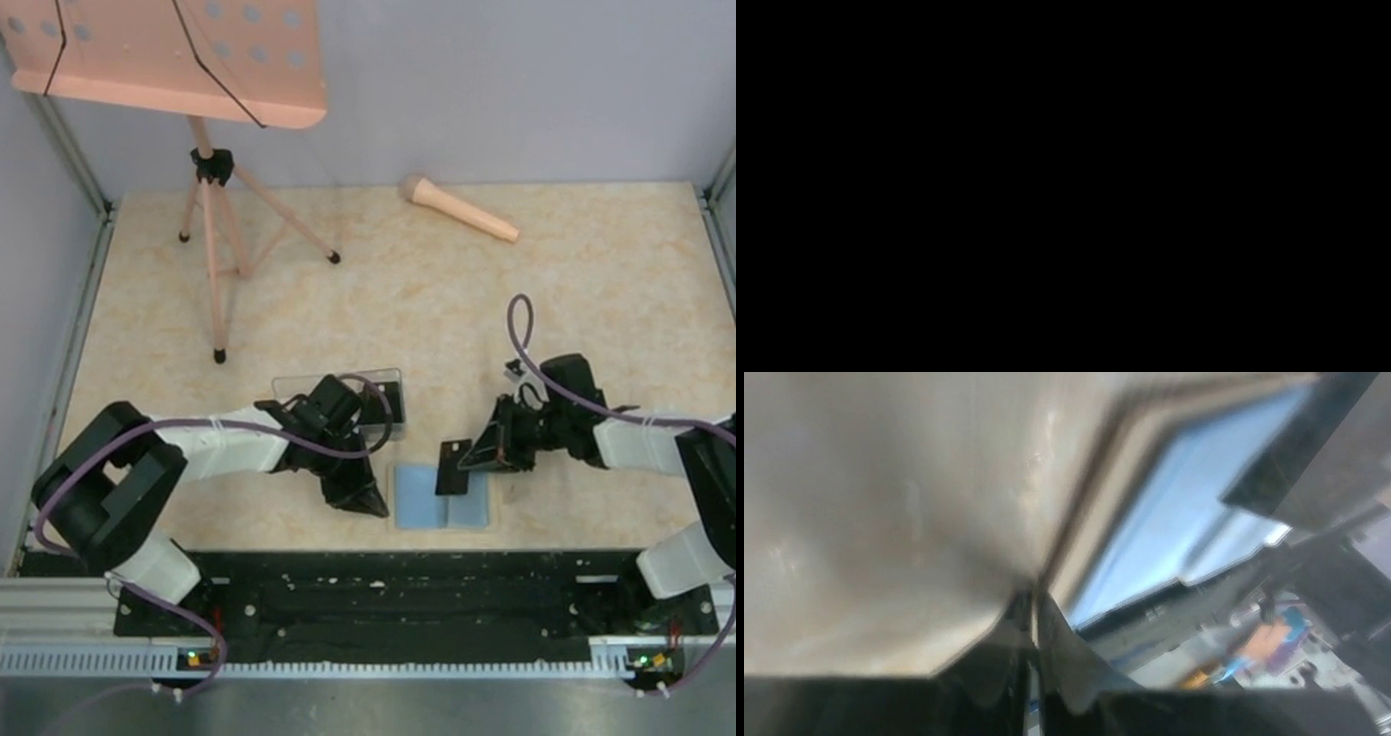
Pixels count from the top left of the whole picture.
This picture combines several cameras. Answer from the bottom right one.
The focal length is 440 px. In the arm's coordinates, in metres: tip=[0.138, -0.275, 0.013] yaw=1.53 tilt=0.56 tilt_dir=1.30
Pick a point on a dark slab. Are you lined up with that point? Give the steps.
Dark slab: at (1305, 440)
Spot straight below the gripper: (1026, 600)
Error right in the image ≈ 0.105 m
Error up in the image ≈ 0.032 m
Image right, in the arm's axes = (cos(yaw), sin(yaw)) = (cos(1.53), sin(1.53)) = (0.041, 0.999)
Image up, in the arm's axes = (-sin(yaw), cos(yaw)) = (-0.999, 0.041)
Move = error right × image right + error up × image up = 0.105 × (0.041, 0.999) + 0.032 × (-0.999, 0.041) = (-0.028, 0.106) m
Goal = tip + move = (0.138, -0.275) + (-0.028, 0.106) = (0.110, -0.169) m
Distance to move = √((-0.028)² + 0.106²) = 0.110 m
Lined up (within 0.02 m)? 0.110 ≥ 0.02, so no
